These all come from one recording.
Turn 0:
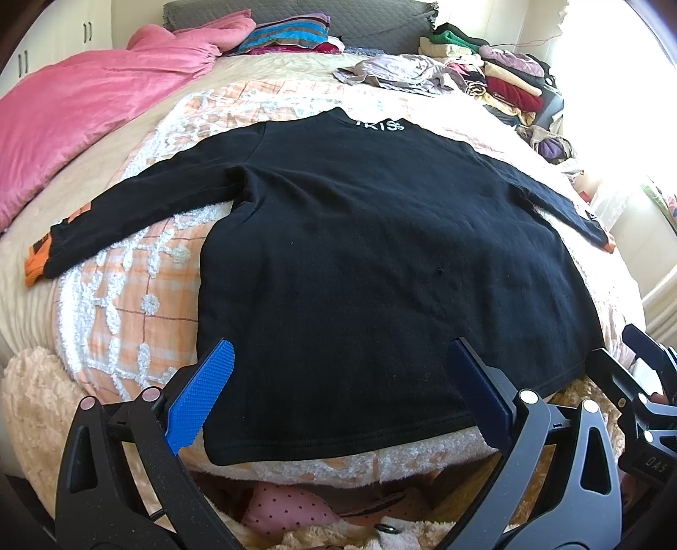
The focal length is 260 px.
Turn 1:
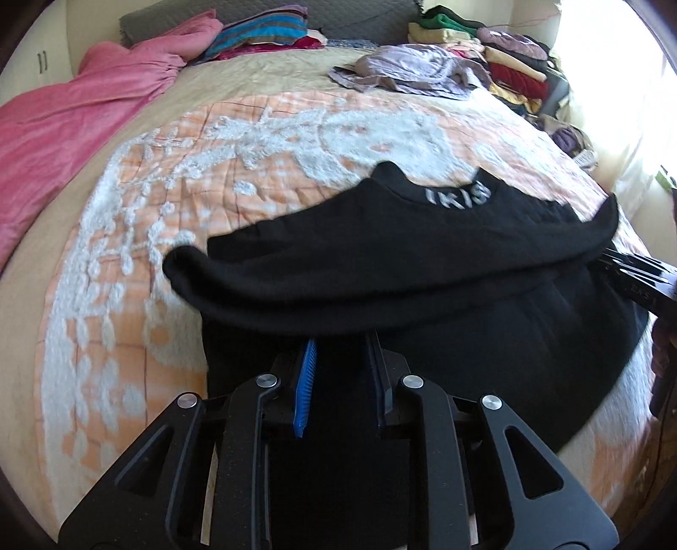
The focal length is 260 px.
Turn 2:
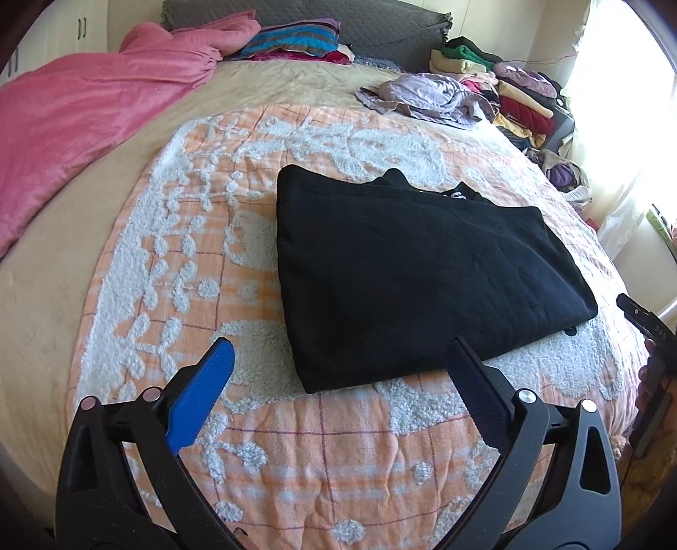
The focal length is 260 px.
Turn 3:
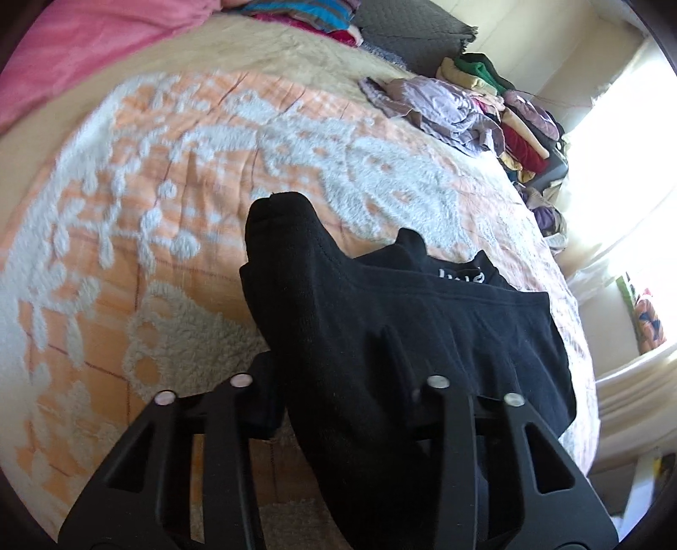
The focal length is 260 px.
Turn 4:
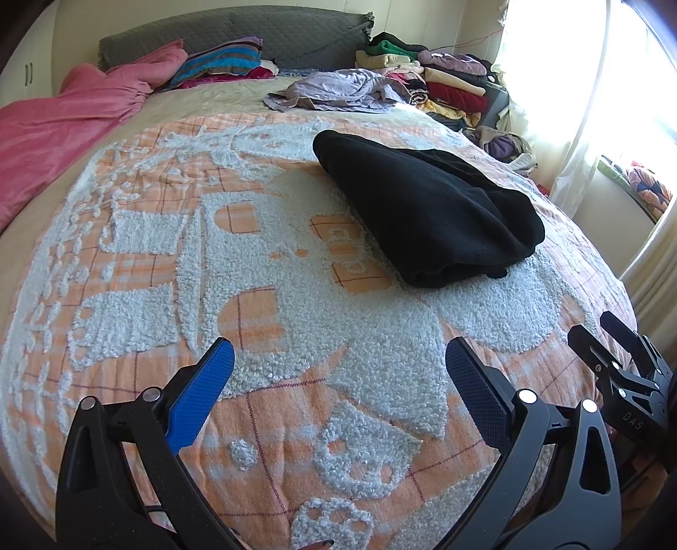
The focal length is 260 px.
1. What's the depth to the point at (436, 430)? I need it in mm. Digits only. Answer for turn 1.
53
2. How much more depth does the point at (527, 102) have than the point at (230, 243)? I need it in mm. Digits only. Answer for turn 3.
1063
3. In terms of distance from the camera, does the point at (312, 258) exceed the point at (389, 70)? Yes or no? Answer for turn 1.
no
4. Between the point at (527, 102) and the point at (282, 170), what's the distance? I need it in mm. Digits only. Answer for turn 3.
2100
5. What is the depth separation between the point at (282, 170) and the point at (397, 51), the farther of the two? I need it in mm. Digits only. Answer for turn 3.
1031
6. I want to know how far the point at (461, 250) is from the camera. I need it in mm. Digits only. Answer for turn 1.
142
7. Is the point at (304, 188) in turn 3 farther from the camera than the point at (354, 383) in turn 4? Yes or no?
yes
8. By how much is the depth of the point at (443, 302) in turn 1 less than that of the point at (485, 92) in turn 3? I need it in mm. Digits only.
985
